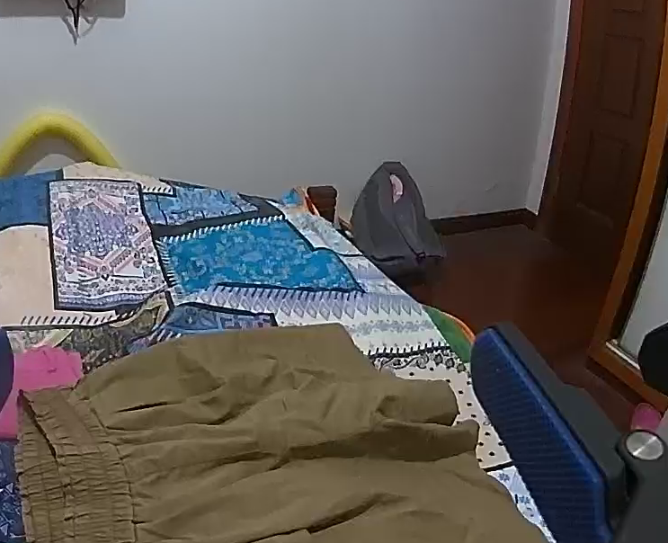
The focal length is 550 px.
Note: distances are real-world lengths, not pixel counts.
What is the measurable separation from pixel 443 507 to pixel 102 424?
29.4 centimetres

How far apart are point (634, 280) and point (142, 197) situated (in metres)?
1.34

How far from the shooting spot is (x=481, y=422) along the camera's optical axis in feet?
1.96

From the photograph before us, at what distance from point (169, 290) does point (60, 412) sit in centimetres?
30.9

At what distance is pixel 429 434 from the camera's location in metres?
0.49

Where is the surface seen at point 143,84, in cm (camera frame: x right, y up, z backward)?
(-60.2, 59.1, -160.7)

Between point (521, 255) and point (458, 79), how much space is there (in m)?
0.81

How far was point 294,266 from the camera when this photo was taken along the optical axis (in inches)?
31.56

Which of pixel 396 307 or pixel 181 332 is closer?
pixel 181 332

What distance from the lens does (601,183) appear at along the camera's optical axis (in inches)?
87.22

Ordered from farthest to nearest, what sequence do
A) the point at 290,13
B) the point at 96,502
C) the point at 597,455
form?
the point at 290,13, the point at 96,502, the point at 597,455

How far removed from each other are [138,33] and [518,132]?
69.15 inches

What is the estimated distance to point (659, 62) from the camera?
5.968 feet

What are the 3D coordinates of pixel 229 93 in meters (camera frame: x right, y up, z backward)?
(-0.343, 0.594, -1.751)

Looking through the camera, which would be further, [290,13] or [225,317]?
[290,13]

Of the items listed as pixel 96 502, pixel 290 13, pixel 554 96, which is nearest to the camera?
pixel 96 502

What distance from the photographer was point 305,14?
5.698ft

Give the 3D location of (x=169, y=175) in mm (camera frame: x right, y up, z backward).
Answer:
(-557, 320, -1794)

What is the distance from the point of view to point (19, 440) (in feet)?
1.37

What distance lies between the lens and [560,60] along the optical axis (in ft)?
7.57

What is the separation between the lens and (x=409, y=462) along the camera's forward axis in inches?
19.53

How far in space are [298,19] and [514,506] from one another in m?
1.69
